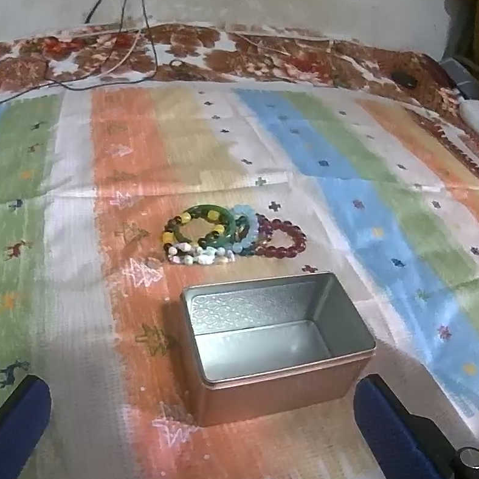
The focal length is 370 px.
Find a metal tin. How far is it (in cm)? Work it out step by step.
Location: (272, 345)
Edge pixels: (270, 278), (286, 410)
Size in pixels = sqrt((286 - 270)^2 + (410 - 278)^2) = 133 px
True size ≈ 11.1 cm
Depth = focal length * true size / size in pixels = 370 * 11.1 / 133 = 30.9 cm
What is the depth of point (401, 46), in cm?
107.2
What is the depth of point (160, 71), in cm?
81.3
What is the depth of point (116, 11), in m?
0.884
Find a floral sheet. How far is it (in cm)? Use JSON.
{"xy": [440, 244], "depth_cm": 48.9}
